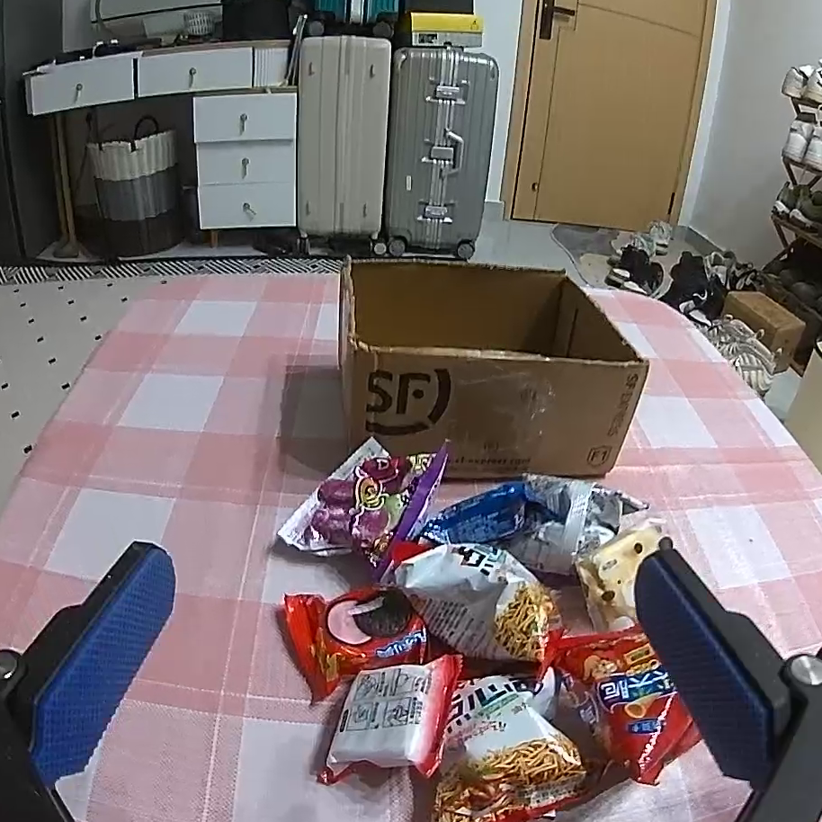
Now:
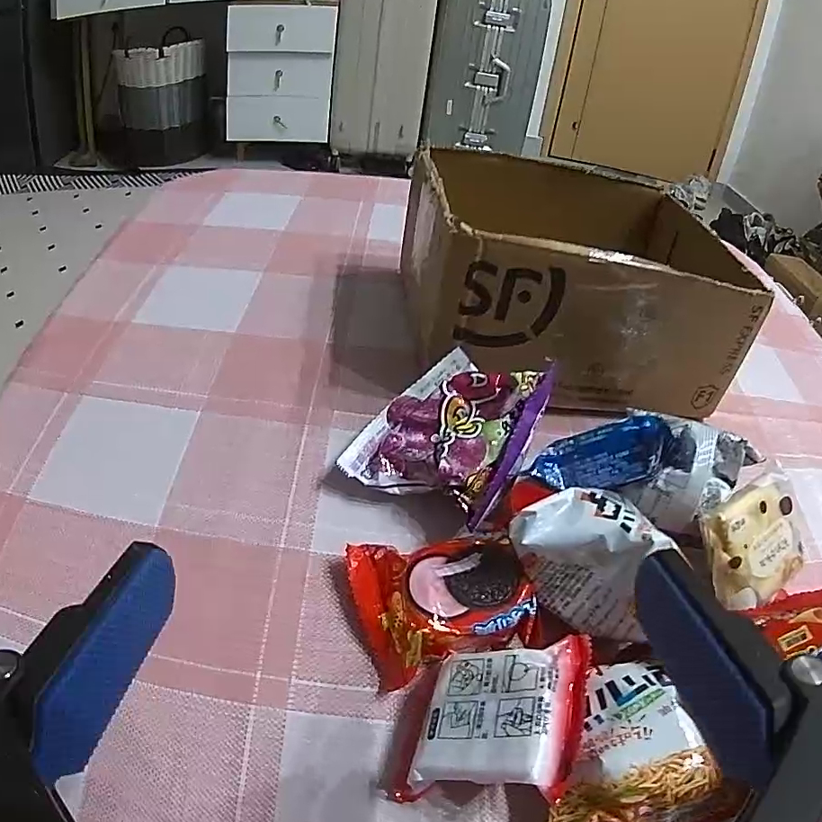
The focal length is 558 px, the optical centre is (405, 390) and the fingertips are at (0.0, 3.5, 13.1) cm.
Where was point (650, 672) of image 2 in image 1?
[511, 682]
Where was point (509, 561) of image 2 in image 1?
[403, 601]
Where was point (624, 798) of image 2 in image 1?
[484, 775]
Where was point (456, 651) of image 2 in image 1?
[364, 669]
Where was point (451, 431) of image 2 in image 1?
[362, 505]
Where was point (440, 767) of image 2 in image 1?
[346, 751]
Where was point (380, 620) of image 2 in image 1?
[310, 649]
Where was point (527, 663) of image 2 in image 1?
[408, 674]
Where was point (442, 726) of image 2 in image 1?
[349, 722]
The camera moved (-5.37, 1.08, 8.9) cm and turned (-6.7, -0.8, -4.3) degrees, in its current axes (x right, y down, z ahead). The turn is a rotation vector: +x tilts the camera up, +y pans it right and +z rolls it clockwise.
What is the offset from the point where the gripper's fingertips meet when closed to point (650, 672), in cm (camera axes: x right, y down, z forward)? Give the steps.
Match in image 1: (511, 682)
Lens distortion: too large to triangulate
Depth ≈ 20.1 cm
Right of the camera ≈ 10.6 cm
Down from the camera ≈ 12.2 cm
Offset = (right, down, depth) − fingertips = (10.6, 12.2, 20.1) − (0.0, 3.5, 13.1) = (10.6, 8.7, 7.0) cm
Between the fingers? no
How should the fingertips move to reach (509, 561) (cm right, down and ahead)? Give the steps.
Match in image 1: (403, 601)
Lens distortion: small
Without the rotation = (403, 601) rotated by (6.7, 0.8, 4.3) degrees = (398, 529)
Parallax in x = 398 − 509 = -111 px
Pixels from centre = 398 − 405 = -7 px
Depth = (focal length × move right − pixels from centre × move ahead) / parallax = (558 × (-5.37) − (-7) × 8.9) / (-111) = (-2996.46 − (-62.3)) / (-111) = -2934.16 / (-111) = 26.4 cm
Right of the camera ≈ 5.2 cm
Down from the camera ≈ 8.6 cm
Offset = (right, down, depth) − fingertips = (5.2, 8.6, 26.4) − (0.0, 3.5, 13.1) = (5.2, 5.1, 13.3) cm
Between the fingers? no
